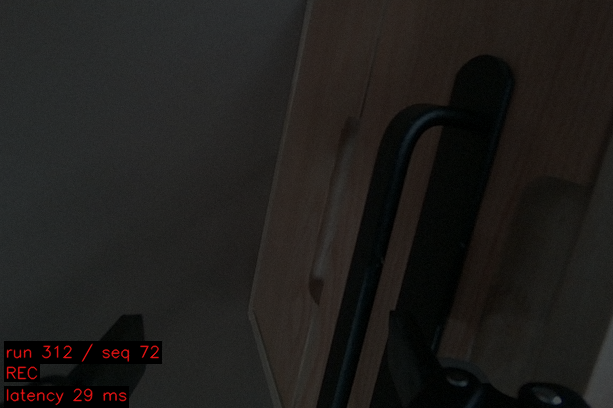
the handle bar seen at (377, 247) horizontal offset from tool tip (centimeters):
right: 3.9
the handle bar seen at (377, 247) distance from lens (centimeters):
13.6
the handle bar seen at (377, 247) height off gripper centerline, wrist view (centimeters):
up: 3.0
